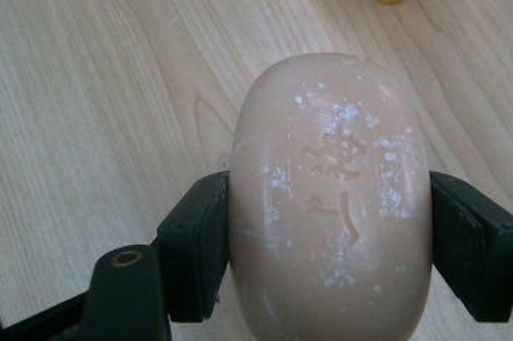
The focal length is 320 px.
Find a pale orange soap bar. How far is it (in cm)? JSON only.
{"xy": [329, 197], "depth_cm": 7.5}
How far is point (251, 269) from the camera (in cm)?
7.6
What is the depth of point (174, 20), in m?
0.16
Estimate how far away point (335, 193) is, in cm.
7.5
